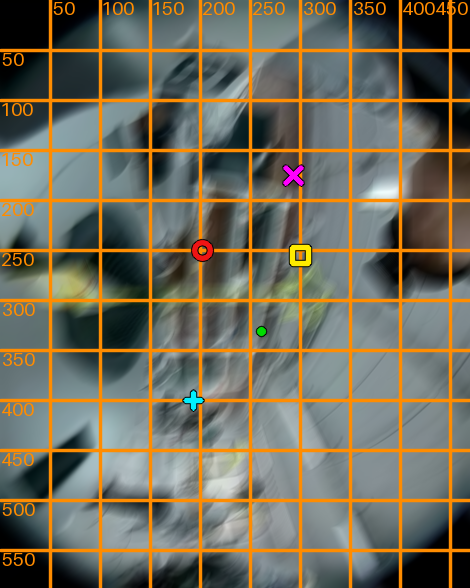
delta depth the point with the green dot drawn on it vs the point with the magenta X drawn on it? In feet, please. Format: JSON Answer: {"value_ft": 4}
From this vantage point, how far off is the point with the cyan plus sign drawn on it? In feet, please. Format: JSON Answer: {"value_ft": 13}
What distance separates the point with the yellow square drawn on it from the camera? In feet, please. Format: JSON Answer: {"value_ft": 7}
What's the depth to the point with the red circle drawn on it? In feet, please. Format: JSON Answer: {"value_ft": 5}
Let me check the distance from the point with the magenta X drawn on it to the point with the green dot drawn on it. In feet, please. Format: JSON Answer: {"value_ft": 10}
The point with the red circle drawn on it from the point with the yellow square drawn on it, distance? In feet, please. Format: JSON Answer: {"value_ft": 6}
